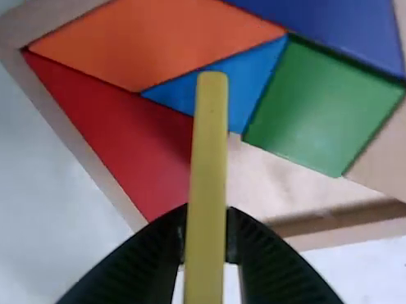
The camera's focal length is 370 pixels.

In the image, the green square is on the right.
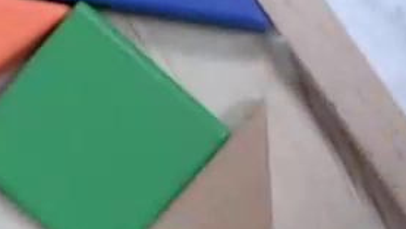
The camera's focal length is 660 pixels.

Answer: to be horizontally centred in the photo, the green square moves right.
